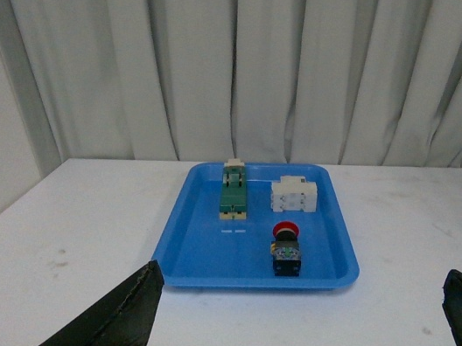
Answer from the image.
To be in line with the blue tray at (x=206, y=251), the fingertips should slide 94 mm left.
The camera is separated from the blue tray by 509 mm.
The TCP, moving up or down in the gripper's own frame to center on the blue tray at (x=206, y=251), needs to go 259 mm down.
